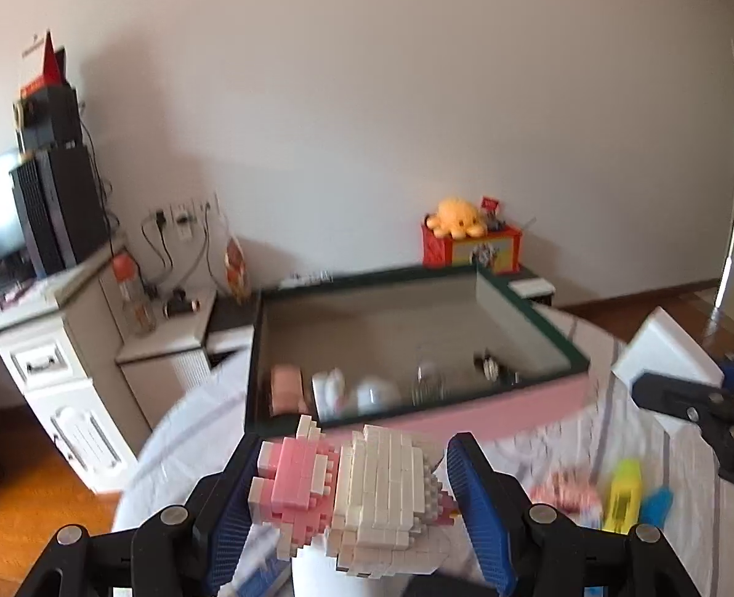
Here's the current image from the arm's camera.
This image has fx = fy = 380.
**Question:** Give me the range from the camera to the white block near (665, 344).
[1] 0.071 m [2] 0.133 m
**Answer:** [2] 0.133 m

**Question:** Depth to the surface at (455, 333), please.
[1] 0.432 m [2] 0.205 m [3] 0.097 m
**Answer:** [1] 0.432 m

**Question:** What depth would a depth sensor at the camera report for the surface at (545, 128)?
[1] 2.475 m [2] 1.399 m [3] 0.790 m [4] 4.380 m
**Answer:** [2] 1.399 m

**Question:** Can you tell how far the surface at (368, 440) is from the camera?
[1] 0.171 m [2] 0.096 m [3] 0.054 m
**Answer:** [2] 0.096 m

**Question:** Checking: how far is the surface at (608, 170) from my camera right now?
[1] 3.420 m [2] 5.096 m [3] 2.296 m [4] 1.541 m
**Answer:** [4] 1.541 m

